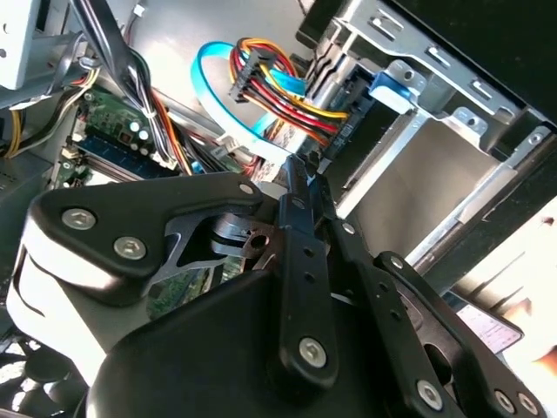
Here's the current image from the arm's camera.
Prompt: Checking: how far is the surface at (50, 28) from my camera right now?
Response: Looks like 26.3 centimetres.

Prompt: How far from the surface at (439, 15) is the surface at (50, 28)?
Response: It comes to 28.4 centimetres.

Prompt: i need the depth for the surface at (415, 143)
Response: It's roughly 26.2 centimetres from the lens.

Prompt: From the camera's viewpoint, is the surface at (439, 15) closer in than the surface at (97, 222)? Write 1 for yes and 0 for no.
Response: 0

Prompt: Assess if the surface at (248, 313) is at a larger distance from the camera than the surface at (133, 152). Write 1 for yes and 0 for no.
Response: 0

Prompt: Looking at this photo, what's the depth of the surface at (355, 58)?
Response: That's 15.6 centimetres.

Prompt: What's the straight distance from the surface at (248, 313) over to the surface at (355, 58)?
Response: I get 12.8 centimetres.

